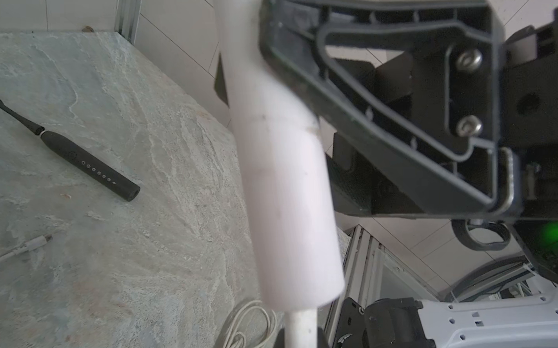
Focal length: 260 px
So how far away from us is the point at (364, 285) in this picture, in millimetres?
The point at (364, 285) sits about 506 millimetres away.
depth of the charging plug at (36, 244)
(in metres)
About 0.308 metres.
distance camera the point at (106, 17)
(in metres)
The camera is 0.617 metres from the point at (106, 17).
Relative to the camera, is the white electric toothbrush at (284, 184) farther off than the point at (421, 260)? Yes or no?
no
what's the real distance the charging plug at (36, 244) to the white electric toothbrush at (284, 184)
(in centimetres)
Estimated: 36.2 centimetres.
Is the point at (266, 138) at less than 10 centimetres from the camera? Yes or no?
yes
